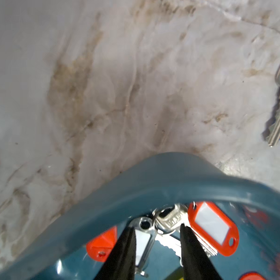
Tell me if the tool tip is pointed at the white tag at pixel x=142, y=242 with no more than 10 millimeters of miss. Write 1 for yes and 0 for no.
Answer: 0
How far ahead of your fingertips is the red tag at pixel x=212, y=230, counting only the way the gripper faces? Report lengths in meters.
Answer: Around 0.010 meters forward.
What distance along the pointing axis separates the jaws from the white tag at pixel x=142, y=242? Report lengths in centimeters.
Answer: 0.9 centimeters or so.
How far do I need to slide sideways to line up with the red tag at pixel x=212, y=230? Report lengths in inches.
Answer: Maybe 1.5 inches to the right.
